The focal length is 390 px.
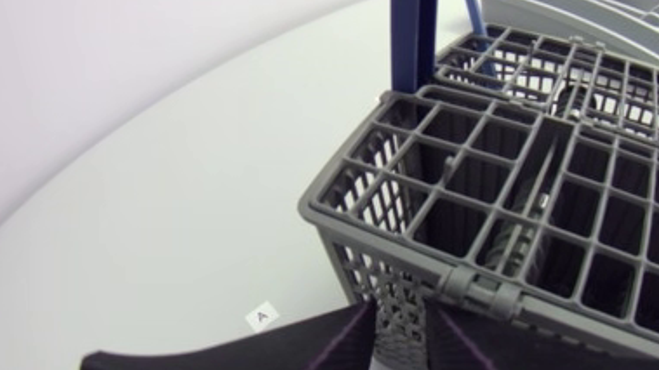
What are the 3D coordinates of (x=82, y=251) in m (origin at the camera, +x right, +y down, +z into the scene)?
(-0.232, 0.056, 0.311)

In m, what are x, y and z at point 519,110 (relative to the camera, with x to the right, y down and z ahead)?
(0.064, -0.027, 0.123)

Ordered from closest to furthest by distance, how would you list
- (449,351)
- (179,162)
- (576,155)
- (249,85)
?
(449,351) < (576,155) < (179,162) < (249,85)

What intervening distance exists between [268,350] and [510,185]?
7.9 centimetres

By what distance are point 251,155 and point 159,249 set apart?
11.5 centimetres

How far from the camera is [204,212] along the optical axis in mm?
306

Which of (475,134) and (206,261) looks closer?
(475,134)

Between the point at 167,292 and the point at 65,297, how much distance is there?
4.71 inches

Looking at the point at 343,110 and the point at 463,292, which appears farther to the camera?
the point at 343,110

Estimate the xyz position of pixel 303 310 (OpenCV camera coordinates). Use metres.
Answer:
(-0.017, 0.073, 0.223)

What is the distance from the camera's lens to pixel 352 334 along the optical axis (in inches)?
3.06

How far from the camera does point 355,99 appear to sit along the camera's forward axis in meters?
0.38

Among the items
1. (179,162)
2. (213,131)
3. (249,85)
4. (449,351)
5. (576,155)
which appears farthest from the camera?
(249,85)

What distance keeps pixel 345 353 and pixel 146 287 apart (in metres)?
0.24

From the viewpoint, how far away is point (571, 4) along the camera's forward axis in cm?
39.1

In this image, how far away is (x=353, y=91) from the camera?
1.273 feet

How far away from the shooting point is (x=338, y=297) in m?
0.23

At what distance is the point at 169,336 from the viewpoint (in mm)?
229

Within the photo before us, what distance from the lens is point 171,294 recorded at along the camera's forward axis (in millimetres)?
254

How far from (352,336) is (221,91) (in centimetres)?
42.6

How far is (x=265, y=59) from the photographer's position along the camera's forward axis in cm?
49.4

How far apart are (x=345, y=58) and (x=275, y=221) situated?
0.811ft

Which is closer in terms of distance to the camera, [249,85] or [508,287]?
[508,287]
